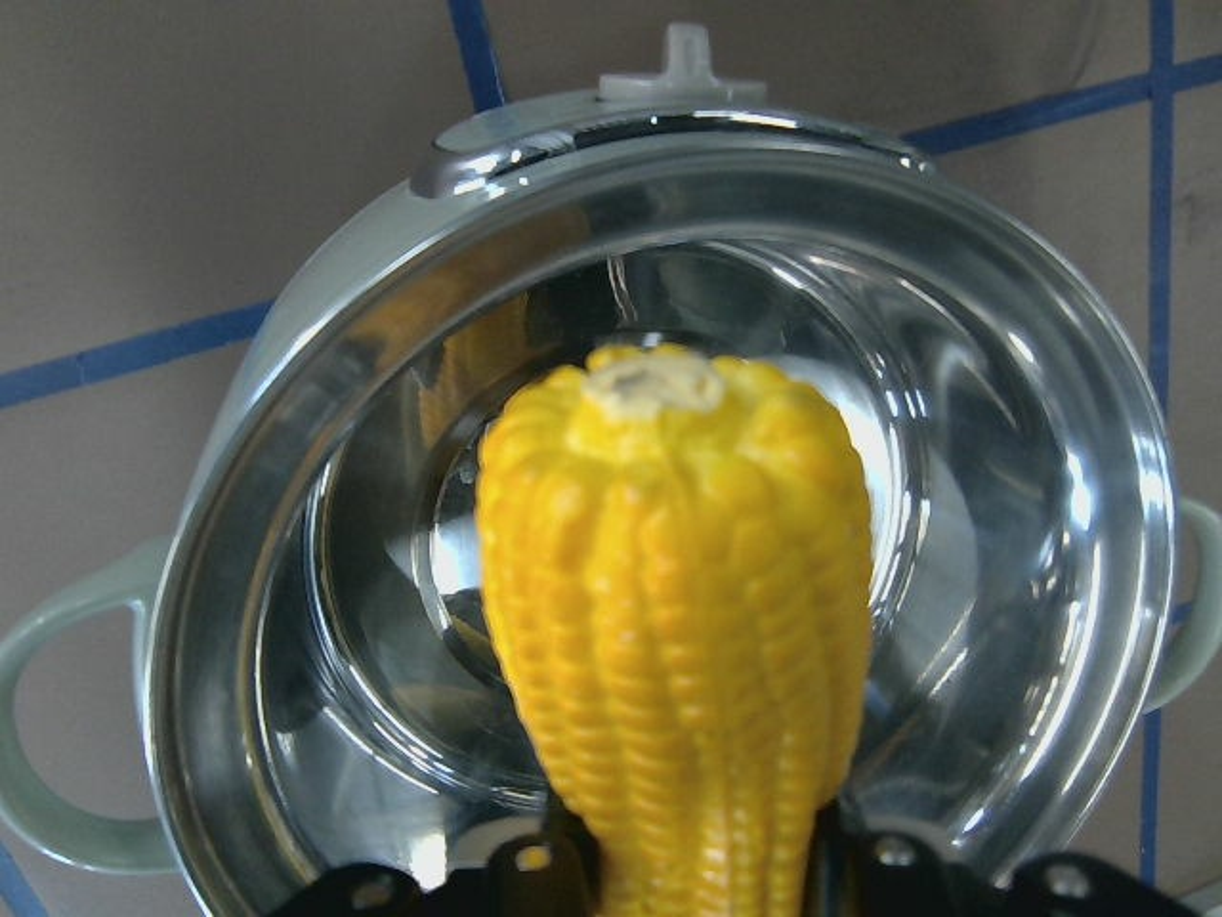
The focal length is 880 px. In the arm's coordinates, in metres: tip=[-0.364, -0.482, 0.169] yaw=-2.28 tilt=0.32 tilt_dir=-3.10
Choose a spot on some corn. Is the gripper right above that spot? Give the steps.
Corn: at (673, 505)
Going straight down, the gripper lands at: (546, 470)
Gap right in the image ~ -0.012 m (as if seen from straight overhead; perspective puts the point's pixel right of the landing spot)
Gap up in the image ~ 0.068 m (as if seen from straight overhead; perspective puts the point's pixel below the landing spot)
Image right, in the arm's axes = (cos(yaw), sin(yaw)) = (cos(-2.28), sin(-2.28)) = (-0.651, -0.759)
Image up, in the arm's axes = (-sin(yaw), cos(yaw)) = (0.759, -0.651)
Move = gap right * image right + gap up * image up = -0.012 * (-0.651, -0.759) + 0.068 * (0.759, -0.651) = (0.059, -0.035) m
Goal = tip + move = (-0.364, -0.482) + (0.059, -0.035) = (-0.305, -0.517) m
Distance to move = sqrt(0.059**2 + (-0.035)**2) = 0.069 m
Lined up (within 0.02 m)? 0.069 >= 0.02, so no
